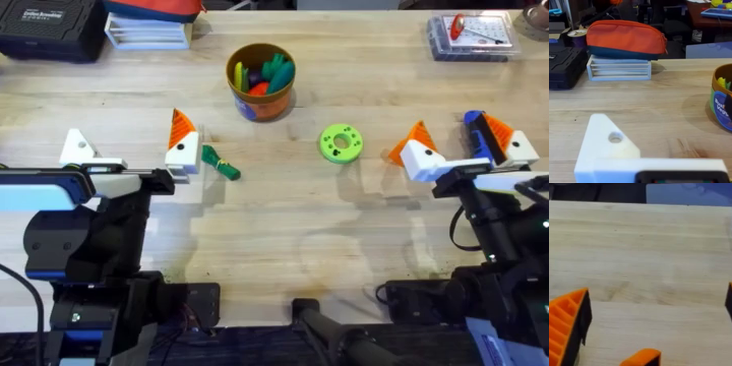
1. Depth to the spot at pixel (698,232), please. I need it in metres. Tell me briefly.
About 0.562m.
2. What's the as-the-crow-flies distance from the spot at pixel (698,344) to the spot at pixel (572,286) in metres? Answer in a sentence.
It comes to 0.205m.
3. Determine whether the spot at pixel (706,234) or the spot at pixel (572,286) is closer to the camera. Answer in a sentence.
The spot at pixel (572,286) is nearer the lens.
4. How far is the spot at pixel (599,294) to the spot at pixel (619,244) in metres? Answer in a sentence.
It comes to 0.137m.
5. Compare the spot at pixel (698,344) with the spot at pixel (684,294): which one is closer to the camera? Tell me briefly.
the spot at pixel (698,344)
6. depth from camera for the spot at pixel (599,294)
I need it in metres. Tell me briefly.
0.430m or so.
